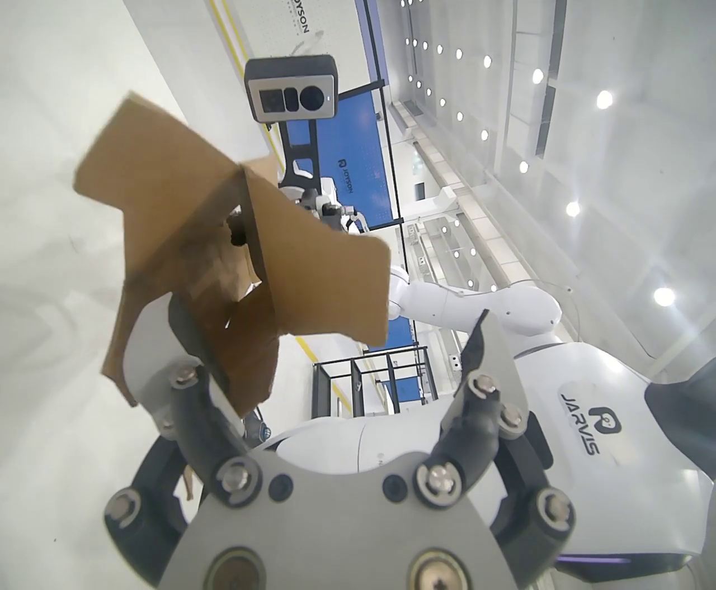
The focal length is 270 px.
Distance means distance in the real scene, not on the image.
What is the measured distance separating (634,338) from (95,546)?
4.796m

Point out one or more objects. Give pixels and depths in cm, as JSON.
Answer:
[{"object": "white ceiling", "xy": [559, 169], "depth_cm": 357.6}]

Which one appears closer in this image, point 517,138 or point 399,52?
point 517,138

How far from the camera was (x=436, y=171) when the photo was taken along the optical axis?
229.49 inches

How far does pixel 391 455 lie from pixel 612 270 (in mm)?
4355

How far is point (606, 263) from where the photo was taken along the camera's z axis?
322.9 cm

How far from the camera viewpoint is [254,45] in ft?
7.173

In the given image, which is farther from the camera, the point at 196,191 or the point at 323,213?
the point at 323,213

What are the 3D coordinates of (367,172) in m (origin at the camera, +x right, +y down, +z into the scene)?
(0.276, -1.423, 2.963)

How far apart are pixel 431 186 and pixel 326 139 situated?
12.848 ft

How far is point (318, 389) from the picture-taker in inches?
99.03

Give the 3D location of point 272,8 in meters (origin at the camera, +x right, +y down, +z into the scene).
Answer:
(-0.568, -2.371, 2.004)

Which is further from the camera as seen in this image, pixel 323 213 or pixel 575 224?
pixel 575 224

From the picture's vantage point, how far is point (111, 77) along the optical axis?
0.315 m

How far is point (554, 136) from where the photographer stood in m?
3.516

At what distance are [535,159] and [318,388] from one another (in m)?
4.620

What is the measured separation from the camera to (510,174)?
14.921 feet

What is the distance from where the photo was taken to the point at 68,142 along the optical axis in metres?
0.256
